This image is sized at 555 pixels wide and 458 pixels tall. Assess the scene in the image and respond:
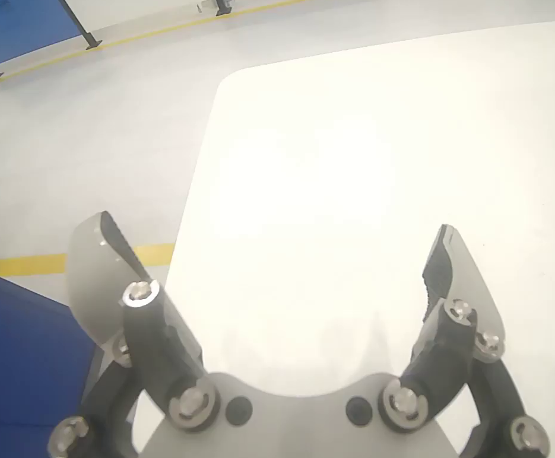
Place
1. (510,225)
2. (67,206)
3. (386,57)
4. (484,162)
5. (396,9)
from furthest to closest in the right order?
(396,9) > (67,206) > (386,57) > (484,162) > (510,225)

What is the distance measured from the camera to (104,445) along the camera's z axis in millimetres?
72

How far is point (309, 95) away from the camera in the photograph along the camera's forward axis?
434 mm

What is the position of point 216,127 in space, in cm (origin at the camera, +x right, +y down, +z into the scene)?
(-9.6, -15.9, 44.6)

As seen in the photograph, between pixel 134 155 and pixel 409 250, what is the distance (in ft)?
6.305

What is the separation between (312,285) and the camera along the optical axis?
0.267m

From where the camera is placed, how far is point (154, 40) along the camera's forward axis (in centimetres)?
279.6

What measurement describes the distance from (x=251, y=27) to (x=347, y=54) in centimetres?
247.7

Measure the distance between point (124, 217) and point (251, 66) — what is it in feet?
4.547

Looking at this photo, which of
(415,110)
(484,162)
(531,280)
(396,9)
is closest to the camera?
(531,280)

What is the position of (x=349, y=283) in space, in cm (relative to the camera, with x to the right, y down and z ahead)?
(6.6, 5.0, 25.9)

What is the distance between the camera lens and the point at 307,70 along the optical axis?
46.8 centimetres

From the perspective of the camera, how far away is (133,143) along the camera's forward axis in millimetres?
1888

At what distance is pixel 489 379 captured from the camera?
7.1cm

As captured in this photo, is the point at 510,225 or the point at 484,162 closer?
the point at 510,225

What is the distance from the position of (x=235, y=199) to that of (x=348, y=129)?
0.178 metres

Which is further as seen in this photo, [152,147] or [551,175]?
[152,147]

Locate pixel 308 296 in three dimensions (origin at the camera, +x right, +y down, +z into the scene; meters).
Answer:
(0.028, 0.062, 0.262)

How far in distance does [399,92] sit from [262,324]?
14.30 inches

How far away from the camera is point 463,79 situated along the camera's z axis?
368 millimetres

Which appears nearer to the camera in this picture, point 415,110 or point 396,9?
point 415,110

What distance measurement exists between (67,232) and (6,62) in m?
3.382

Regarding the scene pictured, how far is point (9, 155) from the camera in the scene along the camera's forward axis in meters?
2.249
